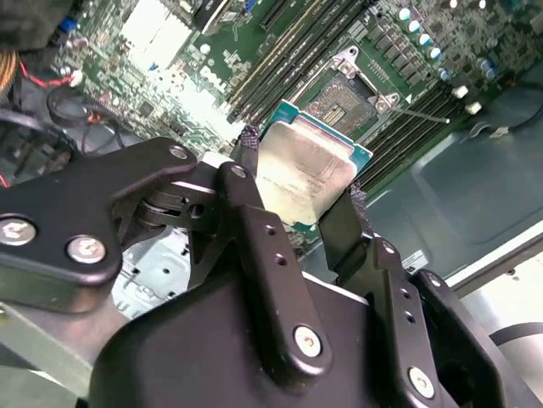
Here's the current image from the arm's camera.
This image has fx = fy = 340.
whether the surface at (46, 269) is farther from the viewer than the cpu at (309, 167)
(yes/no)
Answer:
No
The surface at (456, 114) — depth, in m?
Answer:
Roughly 0.299 meters
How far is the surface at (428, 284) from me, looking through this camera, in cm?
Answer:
Roughly 10.8 centimeters
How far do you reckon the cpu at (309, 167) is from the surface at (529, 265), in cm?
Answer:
Roughly 37.3 centimeters
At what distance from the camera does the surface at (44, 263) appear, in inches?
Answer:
Roughly 2.2 inches
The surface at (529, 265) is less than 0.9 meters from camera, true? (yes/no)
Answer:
Yes
